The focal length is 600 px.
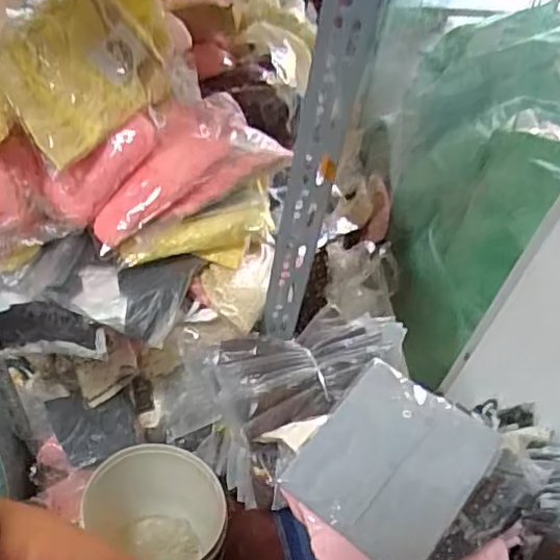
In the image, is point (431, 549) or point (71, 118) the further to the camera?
point (71, 118)

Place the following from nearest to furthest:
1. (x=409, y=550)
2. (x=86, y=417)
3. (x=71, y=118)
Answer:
(x=409, y=550)
(x=71, y=118)
(x=86, y=417)

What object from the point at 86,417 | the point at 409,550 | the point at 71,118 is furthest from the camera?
the point at 86,417

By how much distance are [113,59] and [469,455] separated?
75.5 cm

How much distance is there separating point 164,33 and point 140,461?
0.808m

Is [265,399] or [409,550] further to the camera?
[265,399]

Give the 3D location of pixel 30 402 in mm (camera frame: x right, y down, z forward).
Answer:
(-629, 306, 1410)

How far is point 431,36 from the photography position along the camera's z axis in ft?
8.840

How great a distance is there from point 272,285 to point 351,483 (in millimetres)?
367

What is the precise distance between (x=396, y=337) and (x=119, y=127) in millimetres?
566

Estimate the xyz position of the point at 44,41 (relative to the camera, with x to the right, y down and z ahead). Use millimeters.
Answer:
(-352, -335, 938)

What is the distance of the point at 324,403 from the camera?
38.72 inches

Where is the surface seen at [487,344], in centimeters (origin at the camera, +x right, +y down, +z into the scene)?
(44.4, 16.0, 141.6)

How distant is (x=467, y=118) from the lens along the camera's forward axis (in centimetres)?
232.6

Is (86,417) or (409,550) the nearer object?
(409,550)

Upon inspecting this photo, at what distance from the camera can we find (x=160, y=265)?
100.7 centimetres

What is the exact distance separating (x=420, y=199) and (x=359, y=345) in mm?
1333

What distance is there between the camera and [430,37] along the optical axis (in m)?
2.707

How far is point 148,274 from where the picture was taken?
3.310 ft

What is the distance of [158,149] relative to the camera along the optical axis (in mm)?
1001

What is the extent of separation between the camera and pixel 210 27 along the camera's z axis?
51.14 inches

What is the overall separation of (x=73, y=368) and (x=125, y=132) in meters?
0.726

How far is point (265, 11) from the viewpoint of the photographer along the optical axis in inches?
59.42
